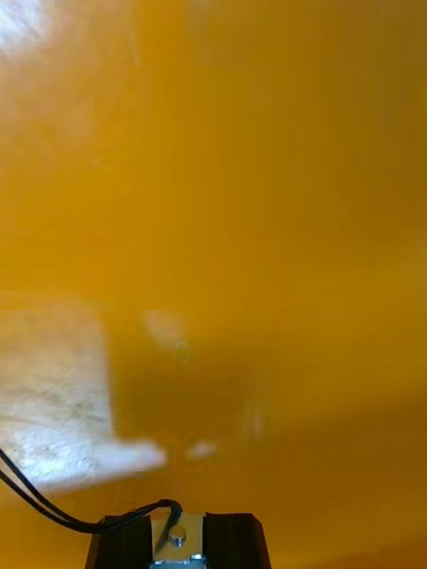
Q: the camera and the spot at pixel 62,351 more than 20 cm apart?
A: Nope.
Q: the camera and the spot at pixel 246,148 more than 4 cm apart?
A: Yep.
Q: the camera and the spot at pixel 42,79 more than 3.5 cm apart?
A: Yep.
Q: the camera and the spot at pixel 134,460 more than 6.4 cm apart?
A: Yep.
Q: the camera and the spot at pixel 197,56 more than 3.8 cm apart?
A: Yep.
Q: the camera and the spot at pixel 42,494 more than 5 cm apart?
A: Yep.
